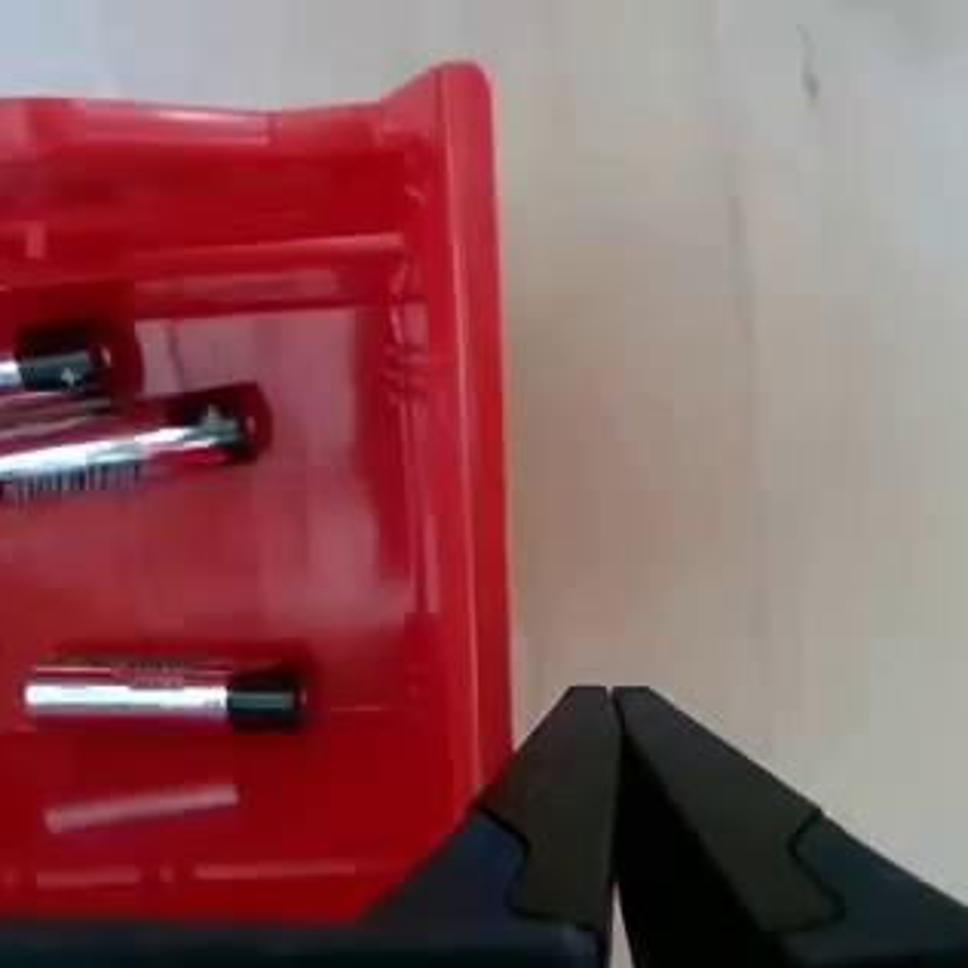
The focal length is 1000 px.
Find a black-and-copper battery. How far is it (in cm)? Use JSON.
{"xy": [148, 693], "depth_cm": 17.6}
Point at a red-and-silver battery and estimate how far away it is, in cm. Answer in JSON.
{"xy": [53, 366], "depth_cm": 16.0}
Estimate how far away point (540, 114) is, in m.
0.173
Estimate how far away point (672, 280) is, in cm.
18.0
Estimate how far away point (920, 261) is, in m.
0.181
